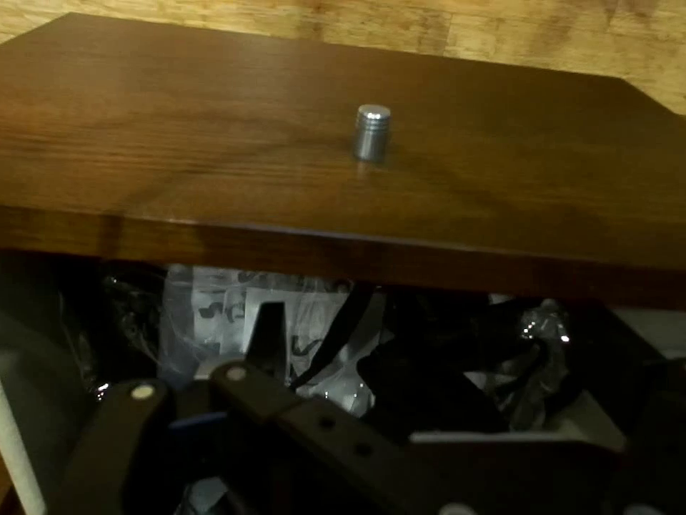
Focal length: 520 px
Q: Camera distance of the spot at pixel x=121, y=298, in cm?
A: 27 centimeters
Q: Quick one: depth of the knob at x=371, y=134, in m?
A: 0.18 meters
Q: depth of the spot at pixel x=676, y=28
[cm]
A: 105 centimeters
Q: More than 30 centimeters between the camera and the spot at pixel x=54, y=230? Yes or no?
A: no
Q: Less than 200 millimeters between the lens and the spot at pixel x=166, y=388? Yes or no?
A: yes
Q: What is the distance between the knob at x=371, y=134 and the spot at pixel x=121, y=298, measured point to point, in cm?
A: 16 centimeters
